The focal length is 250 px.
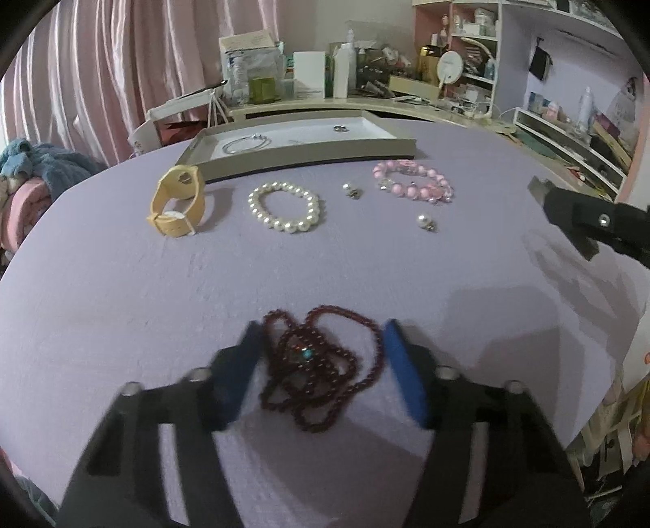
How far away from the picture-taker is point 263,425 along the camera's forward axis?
0.094m

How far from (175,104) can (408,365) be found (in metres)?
0.822

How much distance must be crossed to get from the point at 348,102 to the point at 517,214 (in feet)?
2.287

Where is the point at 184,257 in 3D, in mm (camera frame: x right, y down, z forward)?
(-106, -6, 169)

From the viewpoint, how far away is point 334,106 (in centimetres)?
68.1

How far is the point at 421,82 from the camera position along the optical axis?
0.795 meters

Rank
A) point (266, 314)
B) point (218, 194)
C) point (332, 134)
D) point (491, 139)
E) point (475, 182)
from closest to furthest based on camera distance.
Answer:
point (266, 314) → point (218, 194) → point (475, 182) → point (332, 134) → point (491, 139)

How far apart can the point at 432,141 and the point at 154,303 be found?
0.446 metres

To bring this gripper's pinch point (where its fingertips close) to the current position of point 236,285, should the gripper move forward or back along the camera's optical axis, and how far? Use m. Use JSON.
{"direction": "forward", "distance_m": 0.020}

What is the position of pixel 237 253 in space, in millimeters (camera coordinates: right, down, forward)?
(-62, -9, 171)

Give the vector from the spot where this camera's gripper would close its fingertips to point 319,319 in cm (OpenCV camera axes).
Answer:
(-0.2, -0.6, 0.3)

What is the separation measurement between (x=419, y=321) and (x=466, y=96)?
3.797 feet

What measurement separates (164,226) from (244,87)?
71.8cm

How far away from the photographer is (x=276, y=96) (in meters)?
0.704

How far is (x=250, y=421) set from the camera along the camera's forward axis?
0.095 metres

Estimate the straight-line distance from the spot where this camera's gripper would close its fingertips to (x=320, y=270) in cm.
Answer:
4.3

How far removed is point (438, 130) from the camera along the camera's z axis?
1.411 feet

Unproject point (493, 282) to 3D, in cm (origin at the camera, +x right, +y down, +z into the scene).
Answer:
(12.3, 1.2, 15.0)

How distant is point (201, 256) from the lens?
16.9 cm

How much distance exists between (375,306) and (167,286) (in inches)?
5.48

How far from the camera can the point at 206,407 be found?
0.061 metres

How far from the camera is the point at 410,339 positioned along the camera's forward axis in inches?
4.88

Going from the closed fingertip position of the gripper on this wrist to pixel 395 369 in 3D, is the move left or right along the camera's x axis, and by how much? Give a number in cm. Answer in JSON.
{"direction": "right", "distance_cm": 3.2}

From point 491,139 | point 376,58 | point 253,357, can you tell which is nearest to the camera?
point 253,357

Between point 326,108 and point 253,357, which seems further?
point 326,108

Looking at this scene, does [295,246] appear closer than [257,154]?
Yes

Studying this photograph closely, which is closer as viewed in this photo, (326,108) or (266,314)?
(266,314)
